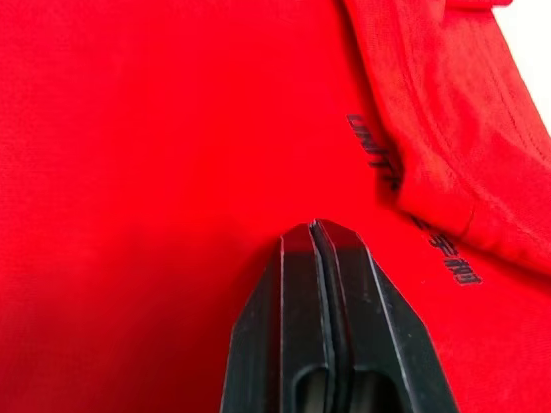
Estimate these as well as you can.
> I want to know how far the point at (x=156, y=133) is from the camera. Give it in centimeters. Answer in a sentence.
The point at (x=156, y=133) is at a depth of 9.9cm.
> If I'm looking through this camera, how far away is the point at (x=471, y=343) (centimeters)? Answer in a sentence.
The point at (x=471, y=343) is at a depth of 9.4cm.
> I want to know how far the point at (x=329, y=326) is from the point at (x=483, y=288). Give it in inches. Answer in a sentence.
The distance separating the point at (x=329, y=326) and the point at (x=483, y=288) is roughly 2.4in.
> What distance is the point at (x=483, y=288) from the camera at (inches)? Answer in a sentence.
The point at (x=483, y=288) is at a depth of 4.0in.
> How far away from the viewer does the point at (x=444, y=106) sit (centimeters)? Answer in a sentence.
From where the picture was taken, the point at (x=444, y=106) is about 12.5cm away.
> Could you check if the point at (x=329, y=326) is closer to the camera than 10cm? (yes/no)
Yes.
